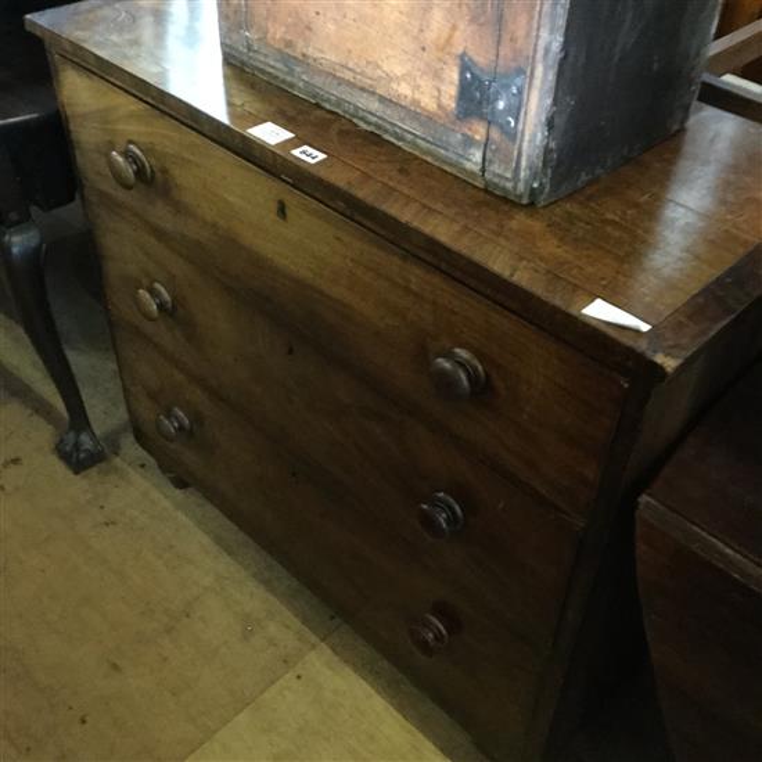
**how far between the spot at (488, 334) and the metal hinge at (491, 96)
I need it in centimetres. A rough figure will do. Write numbers in words.**
twenty-three centimetres

**Give the range difference of the spot at (194, 245) relative to the drawer knob at (457, 374). I need it in centimetres. A rough figure will do. Write numbers in words.**
thirty-two centimetres

**Judging by depth only, is the white paper label at (614, 316) nearer to the viewer than the top drawer at (358, 297)? Answer yes or no.**
yes

**How far from the camera would you say the ball and claw foot is, in centimetres? A rough figure will do. Write numbers in words.**
two hundred thirty-three centimetres

**What distance separates the metal hinge at (491, 96) from the camera, in centimetres? A rough figure will do. Write numbers in words.**
one hundred thirty-six centimetres

